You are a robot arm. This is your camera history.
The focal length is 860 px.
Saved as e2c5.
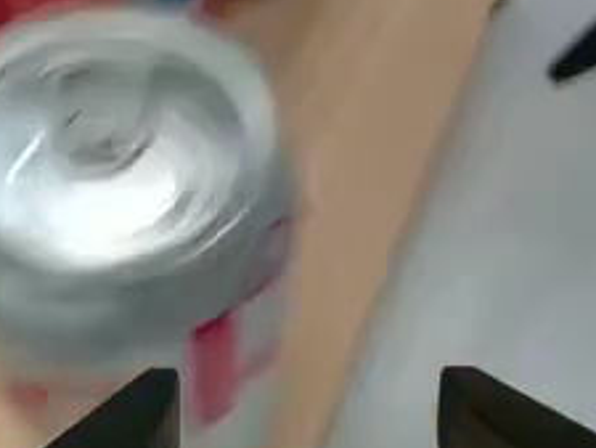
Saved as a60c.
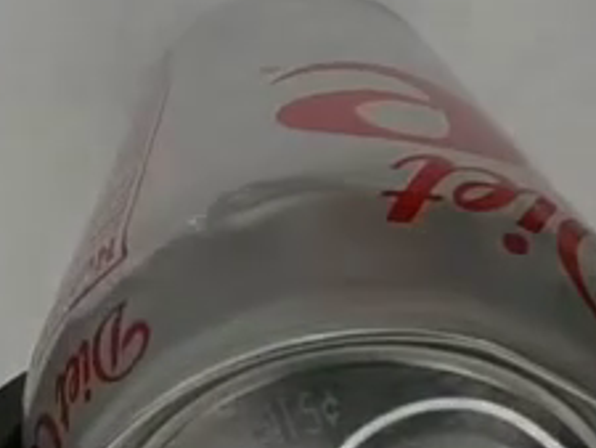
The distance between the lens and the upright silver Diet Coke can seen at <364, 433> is 3 inches.
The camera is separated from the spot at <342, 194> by 3 inches.
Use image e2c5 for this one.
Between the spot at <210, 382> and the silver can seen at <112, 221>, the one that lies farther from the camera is the spot at <210, 382>.
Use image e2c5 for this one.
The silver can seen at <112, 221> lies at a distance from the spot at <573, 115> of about 11 inches.
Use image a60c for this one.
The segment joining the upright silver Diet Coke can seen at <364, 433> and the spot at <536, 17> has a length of 6 inches.
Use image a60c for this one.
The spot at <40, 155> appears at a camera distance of 8 inches.
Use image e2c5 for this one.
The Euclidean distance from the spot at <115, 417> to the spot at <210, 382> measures 2 inches.
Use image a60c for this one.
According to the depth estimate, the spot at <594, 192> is 9 inches from the camera.
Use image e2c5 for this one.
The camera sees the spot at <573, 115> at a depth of 14 inches.
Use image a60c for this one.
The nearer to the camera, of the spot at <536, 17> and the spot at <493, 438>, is the spot at <493, 438>.
